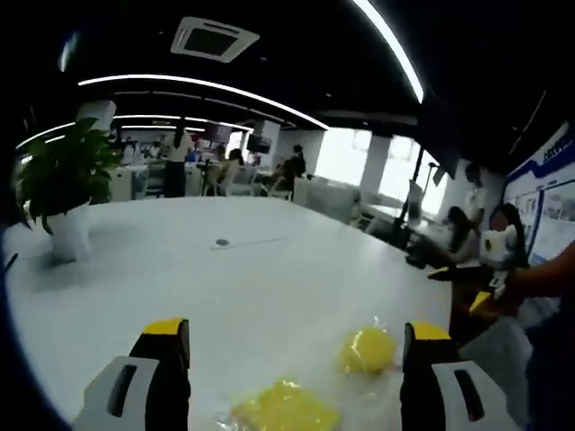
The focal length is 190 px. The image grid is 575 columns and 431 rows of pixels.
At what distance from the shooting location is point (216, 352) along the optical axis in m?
0.204

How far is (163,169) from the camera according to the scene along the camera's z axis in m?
2.113

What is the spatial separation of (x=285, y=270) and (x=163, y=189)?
2.687 metres

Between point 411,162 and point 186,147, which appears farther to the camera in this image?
point 411,162

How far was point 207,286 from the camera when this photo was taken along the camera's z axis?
0.326 meters

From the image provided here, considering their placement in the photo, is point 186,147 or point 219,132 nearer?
point 186,147

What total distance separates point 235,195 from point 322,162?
11.458ft

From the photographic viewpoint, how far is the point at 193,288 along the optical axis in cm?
30.8

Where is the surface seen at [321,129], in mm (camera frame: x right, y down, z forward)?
(732, -3171, 5144)

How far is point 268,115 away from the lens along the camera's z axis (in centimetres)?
495.2

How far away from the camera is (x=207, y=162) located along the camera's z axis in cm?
283.9

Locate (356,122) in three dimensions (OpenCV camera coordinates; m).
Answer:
(1.582, -2.983, 4.290)

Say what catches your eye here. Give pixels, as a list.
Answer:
- plant (63, 180)

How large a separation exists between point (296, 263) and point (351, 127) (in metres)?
5.331

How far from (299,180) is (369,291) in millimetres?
1009

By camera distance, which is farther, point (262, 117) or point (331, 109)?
point (262, 117)

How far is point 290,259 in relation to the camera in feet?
1.675

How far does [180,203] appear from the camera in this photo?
765 mm
